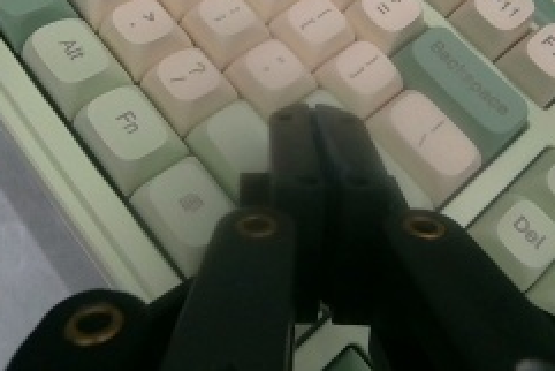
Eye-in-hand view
What's your best estimate of how long the green Backspace key at (464, 93) is in mm? Answer in a sentence. Answer: The actual length of the green Backspace key at (464, 93) is close to 36 mm.
